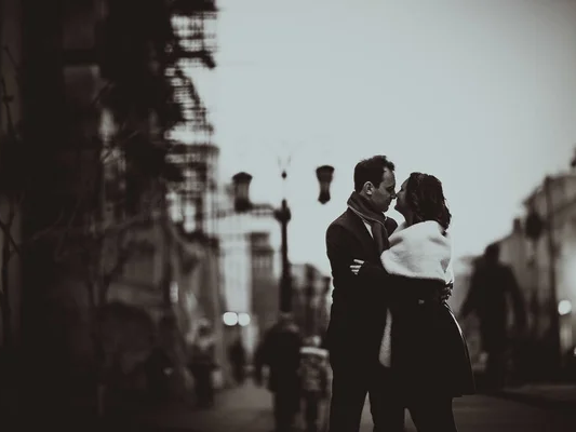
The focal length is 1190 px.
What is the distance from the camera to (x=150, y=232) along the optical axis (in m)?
41.2

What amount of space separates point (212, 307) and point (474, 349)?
39.4 meters

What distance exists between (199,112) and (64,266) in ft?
20.0

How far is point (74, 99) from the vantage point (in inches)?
1085

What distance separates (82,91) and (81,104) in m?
0.48

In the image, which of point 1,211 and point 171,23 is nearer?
point 1,211

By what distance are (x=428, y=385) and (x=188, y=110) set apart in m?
25.1

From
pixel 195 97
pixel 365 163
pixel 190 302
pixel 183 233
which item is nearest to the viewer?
pixel 365 163

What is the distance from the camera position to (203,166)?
35.0 meters

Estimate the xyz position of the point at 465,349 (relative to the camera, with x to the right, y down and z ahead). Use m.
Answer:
(0.94, 0.71, 6.34)

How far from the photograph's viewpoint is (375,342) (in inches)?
251

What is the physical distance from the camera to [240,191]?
26.3 metres

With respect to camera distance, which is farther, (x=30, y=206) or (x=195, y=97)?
(x=195, y=97)

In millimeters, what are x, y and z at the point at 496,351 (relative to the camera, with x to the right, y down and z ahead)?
(2476, 1610, 14133)

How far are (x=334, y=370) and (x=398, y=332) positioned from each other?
18.9 inches

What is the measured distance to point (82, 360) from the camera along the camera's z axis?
26.4 metres

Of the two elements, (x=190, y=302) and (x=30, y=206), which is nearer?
(x=30, y=206)

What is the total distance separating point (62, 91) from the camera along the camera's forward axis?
2677 centimetres

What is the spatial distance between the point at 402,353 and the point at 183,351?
90.9ft

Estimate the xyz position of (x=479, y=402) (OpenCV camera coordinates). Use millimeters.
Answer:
(2403, 2342, 14953)

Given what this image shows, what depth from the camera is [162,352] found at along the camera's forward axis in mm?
27747

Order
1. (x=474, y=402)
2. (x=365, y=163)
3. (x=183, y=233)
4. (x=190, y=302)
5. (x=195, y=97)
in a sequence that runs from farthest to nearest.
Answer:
(x=190, y=302)
(x=183, y=233)
(x=195, y=97)
(x=474, y=402)
(x=365, y=163)

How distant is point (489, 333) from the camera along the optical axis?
1375 centimetres
